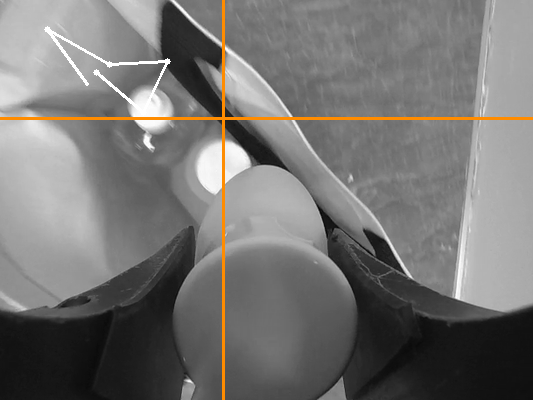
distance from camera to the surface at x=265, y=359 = 9.4 cm
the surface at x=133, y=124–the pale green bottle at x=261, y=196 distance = 17.0 cm
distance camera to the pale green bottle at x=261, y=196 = 15.0 cm
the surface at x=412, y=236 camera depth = 49.1 cm
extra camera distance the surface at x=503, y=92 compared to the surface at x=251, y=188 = 34.3 cm
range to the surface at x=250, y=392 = 9.4 cm
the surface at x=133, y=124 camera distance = 27.1 cm
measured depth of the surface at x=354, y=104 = 46.9 cm
